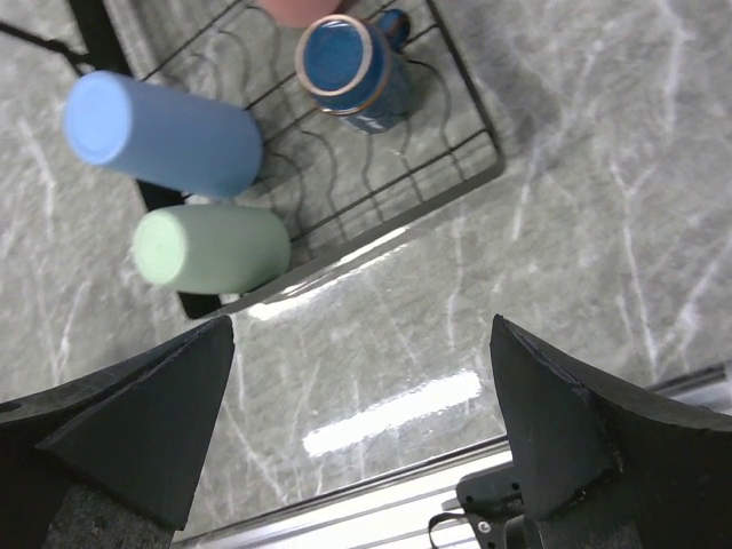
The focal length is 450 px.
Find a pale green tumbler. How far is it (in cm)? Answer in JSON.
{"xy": [199, 248], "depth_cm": 30.6}
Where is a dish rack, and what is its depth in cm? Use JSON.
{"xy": [344, 188], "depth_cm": 39.0}
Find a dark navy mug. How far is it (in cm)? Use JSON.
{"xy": [349, 63], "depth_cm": 27.8}
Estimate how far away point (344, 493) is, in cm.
42.1
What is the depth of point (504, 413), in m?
0.130
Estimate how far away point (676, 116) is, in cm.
30.8
